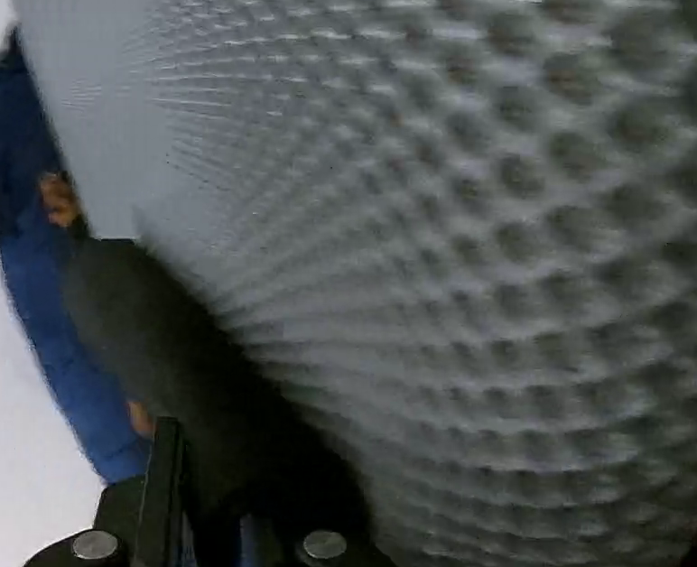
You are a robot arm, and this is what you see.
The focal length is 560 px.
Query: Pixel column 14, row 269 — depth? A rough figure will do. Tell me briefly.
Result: Roughly 52 cm from the viewpoint.
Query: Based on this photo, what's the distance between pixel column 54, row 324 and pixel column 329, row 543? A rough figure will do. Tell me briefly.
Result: It's about 57 cm.
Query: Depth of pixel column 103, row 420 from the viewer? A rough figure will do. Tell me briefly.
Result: 63 cm from the camera.
